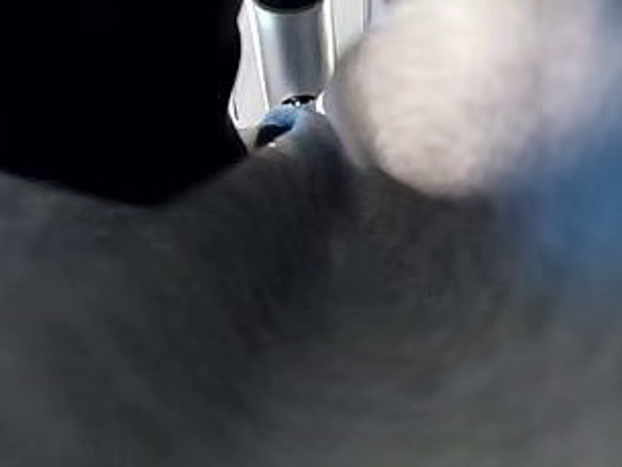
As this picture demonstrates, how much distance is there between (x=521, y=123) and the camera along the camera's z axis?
0.061m

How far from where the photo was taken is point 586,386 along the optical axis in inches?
1.62

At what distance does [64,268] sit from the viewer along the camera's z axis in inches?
1.71

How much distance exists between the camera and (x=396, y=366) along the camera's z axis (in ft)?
0.161

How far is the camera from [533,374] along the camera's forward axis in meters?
0.044

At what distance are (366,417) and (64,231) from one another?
0.080 feet

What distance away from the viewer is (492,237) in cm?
5.7

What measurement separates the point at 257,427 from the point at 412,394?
11 millimetres

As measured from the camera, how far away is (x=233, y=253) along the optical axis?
54 millimetres

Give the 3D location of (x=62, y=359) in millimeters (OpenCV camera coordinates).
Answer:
(-14, 7, 40)

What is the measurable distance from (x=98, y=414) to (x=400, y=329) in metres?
0.024

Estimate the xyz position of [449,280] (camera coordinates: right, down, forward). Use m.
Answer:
(0.012, 0.004, 0.056)

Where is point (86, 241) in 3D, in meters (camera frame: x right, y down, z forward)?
(-0.016, 0.000, 0.047)

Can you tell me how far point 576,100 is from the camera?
0.054 metres

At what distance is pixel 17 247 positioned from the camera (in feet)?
0.144

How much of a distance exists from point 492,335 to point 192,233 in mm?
25
